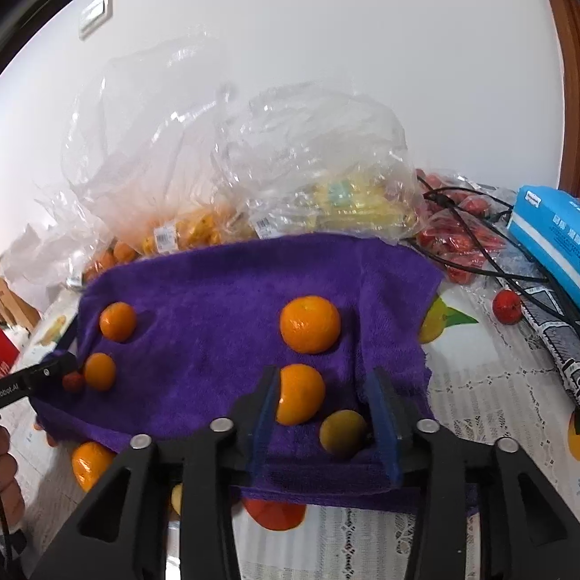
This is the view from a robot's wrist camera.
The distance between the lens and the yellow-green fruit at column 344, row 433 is 12.4cm.
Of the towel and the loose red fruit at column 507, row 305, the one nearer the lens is the loose red fruit.
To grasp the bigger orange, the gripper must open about 4.1cm.
